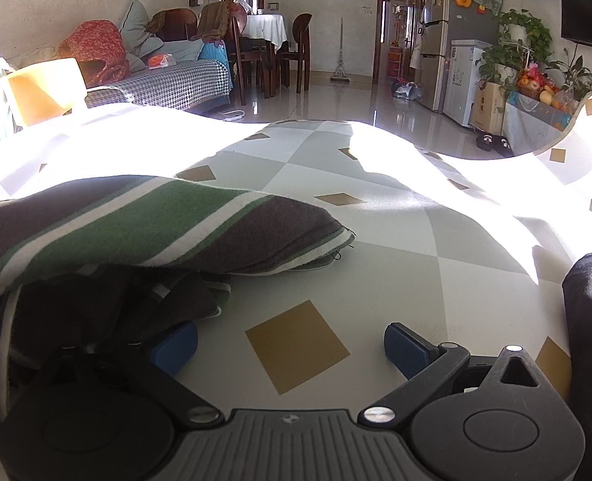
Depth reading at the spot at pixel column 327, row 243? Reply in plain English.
About 6.9 inches.
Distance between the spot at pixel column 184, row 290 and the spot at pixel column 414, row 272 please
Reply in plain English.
Just about 5.8 inches.
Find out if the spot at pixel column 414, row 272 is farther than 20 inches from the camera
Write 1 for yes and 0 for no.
0
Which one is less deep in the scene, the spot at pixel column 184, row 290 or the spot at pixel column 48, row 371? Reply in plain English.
The spot at pixel column 48, row 371 is in front.
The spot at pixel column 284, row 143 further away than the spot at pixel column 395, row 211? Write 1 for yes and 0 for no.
1
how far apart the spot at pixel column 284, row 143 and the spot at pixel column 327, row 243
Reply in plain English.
They're about 12.8 inches apart.
